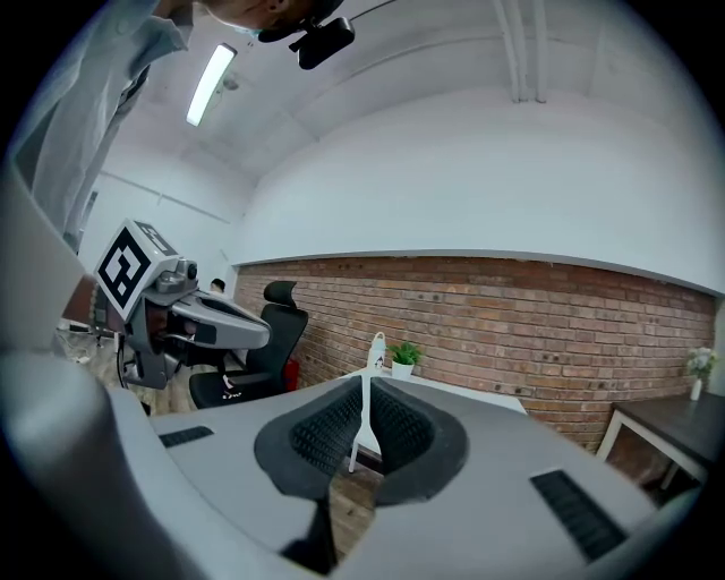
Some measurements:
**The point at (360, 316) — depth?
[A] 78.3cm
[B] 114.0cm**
[B]

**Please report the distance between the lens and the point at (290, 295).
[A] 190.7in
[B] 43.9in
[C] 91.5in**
[B]

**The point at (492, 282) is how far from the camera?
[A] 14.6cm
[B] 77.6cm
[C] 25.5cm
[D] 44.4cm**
[B]

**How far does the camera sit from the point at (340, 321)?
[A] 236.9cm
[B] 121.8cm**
[B]

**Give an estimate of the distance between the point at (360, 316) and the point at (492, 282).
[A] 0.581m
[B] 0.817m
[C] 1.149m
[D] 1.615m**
[B]

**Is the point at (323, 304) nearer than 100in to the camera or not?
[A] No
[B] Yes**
[B]

